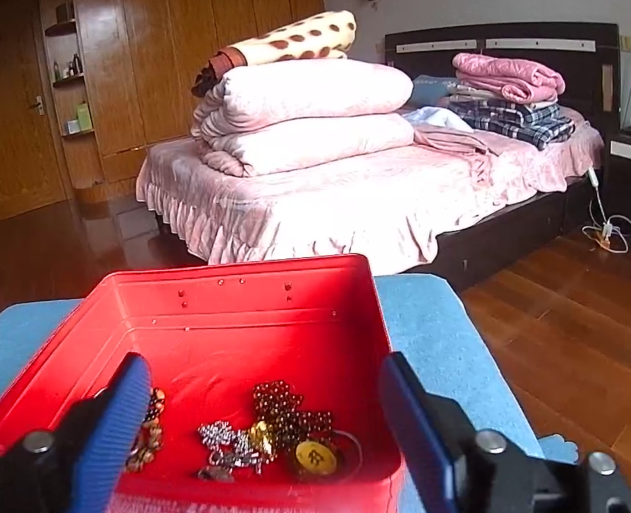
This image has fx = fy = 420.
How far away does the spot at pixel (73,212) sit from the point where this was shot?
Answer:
303 centimetres
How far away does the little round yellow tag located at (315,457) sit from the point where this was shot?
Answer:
24 centimetres
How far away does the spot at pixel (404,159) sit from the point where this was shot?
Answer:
124 centimetres
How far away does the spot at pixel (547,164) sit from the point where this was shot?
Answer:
145 centimetres
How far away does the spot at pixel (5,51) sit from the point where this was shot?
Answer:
259 centimetres
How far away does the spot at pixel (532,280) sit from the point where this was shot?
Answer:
139 centimetres
